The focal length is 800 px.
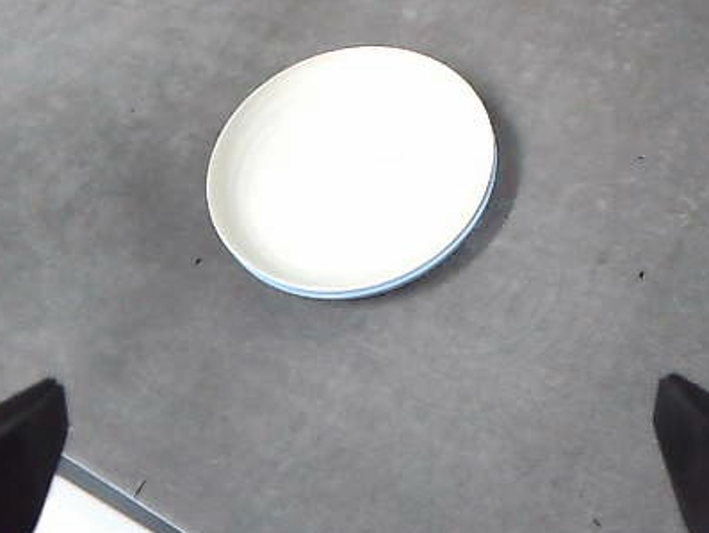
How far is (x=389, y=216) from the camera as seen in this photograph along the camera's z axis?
21.18 inches

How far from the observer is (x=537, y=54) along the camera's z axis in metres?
0.589

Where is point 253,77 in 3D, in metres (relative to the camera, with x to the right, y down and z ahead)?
(-0.084, -0.157, 0.657)

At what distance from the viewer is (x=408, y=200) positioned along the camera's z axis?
0.540 m

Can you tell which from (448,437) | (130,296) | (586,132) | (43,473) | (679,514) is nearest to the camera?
(43,473)

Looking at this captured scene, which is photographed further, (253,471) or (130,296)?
(130,296)

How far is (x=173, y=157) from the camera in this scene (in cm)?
63.7

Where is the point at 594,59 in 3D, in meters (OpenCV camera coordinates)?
(0.174, -0.150, 0.573)

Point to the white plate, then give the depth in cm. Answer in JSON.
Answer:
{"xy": [350, 166], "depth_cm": 56.9}

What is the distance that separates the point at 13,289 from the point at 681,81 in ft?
1.660

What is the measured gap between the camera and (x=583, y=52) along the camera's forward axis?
0.578 meters

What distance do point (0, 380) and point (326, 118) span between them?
0.297 meters

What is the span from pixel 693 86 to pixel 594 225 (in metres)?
0.128

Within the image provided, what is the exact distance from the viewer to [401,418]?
48.2cm

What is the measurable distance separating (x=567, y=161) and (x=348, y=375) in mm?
205

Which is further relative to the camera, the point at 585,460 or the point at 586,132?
the point at 586,132

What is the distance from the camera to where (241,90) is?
0.654 m

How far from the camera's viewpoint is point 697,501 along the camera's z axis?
11.1cm
